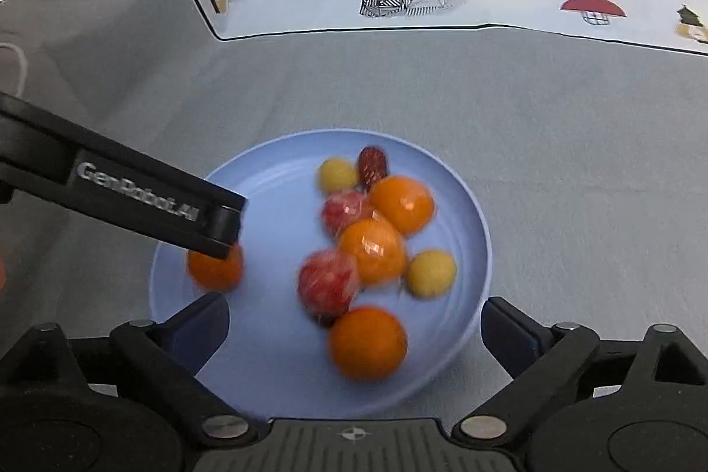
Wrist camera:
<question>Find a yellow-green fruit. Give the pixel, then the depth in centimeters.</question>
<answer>337,174, 28.6 cm</answer>
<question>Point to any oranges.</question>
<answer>373,246</answer>
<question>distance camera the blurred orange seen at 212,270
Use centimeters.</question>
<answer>About 23.8 cm.</answer>
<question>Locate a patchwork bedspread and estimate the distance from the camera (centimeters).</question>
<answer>Not visible.</answer>
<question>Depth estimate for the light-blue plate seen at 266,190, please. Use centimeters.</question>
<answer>About 29.6 cm.</answer>
